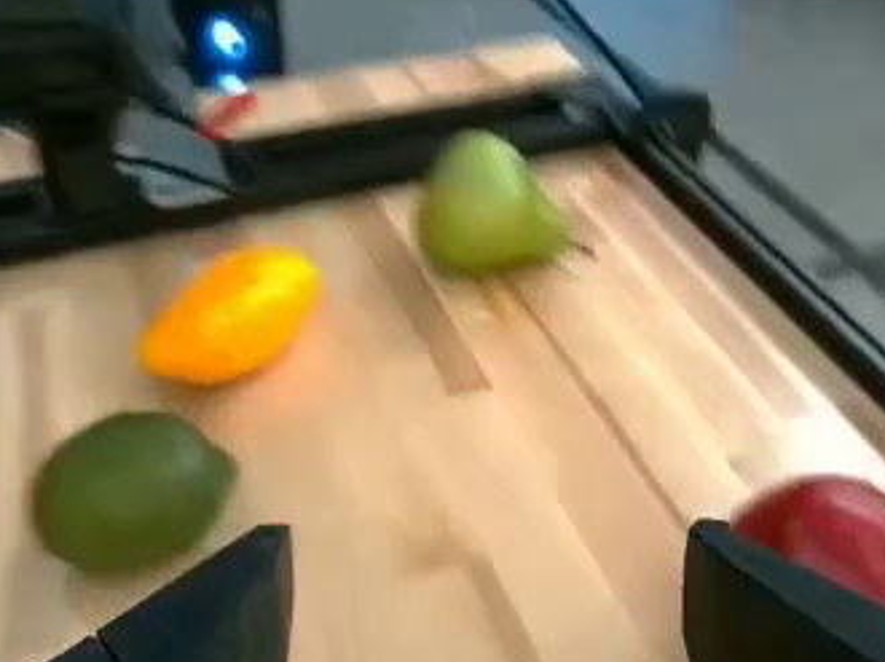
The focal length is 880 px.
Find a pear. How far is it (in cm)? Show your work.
Location: (492, 223)
Edge pixels: (441, 156), (516, 266)
Span in the image = sqrt((516 - 441)^2 + (266 - 156)^2) = 133 px
Real span: about 7.7 cm
Distance from the camera = focal length * real span / span in the image = 880 * 7.7 / 133 = 50.9 cm
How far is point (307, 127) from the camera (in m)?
0.616
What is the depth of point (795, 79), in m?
2.520
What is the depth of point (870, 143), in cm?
227.1
